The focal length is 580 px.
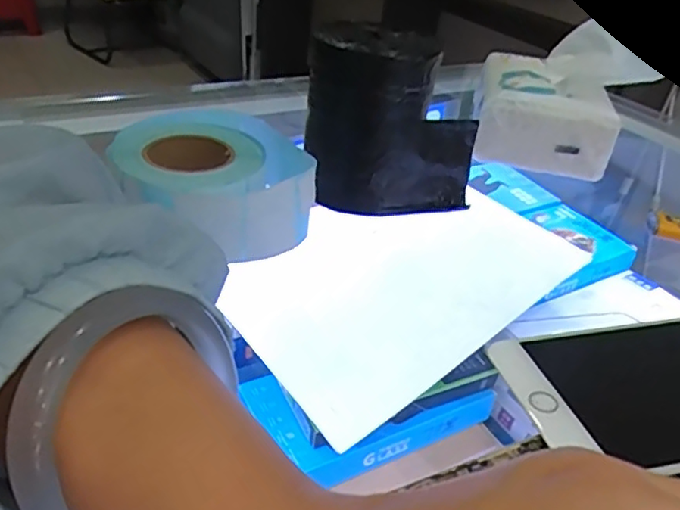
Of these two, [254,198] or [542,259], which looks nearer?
[254,198]

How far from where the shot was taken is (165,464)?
0.426 feet

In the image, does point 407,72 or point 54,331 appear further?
point 407,72

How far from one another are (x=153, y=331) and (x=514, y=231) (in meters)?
0.402

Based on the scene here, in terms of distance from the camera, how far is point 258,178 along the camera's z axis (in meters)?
0.281

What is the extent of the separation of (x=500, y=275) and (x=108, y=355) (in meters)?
0.412

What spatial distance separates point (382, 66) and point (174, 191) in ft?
0.422

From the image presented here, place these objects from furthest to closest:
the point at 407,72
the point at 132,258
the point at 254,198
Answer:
the point at 407,72, the point at 254,198, the point at 132,258

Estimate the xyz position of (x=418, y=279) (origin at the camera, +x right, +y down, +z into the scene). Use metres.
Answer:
(0.064, 0.020, 0.473)

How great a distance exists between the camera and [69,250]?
0.155 metres

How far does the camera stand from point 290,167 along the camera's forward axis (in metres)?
0.292

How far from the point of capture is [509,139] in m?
0.404

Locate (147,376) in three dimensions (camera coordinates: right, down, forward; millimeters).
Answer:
(-48, 30, 146)

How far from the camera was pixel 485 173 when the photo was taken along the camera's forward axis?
69.4cm

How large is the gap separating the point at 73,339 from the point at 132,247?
1.47 inches

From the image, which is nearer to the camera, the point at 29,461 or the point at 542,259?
the point at 29,461

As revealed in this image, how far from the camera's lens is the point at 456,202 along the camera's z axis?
0.355 m

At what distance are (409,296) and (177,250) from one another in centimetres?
30.4

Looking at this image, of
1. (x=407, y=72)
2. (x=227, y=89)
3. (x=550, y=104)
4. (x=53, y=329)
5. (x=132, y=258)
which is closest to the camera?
(x=53, y=329)

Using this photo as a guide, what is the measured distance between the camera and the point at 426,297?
0.484 m

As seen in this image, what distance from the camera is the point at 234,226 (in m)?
0.270

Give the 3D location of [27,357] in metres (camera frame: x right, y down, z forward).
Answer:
(-0.073, 0.024, 0.136)

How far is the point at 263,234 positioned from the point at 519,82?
0.233 m
